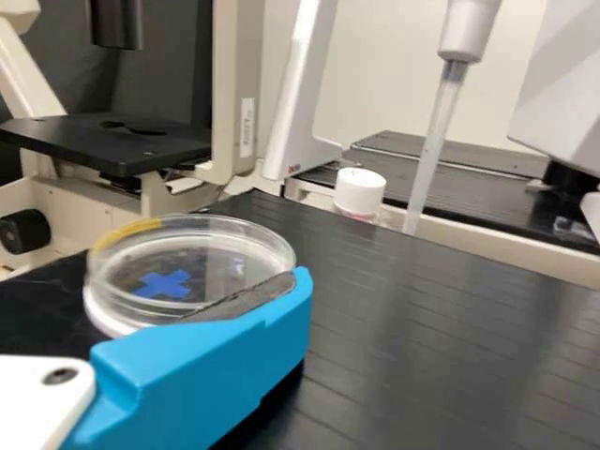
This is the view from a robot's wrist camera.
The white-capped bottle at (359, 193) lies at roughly 0.271 m from the camera.
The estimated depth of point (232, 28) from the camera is 0.258 m.
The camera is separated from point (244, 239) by 0.192 m.
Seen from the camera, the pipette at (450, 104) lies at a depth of 0.263 m.
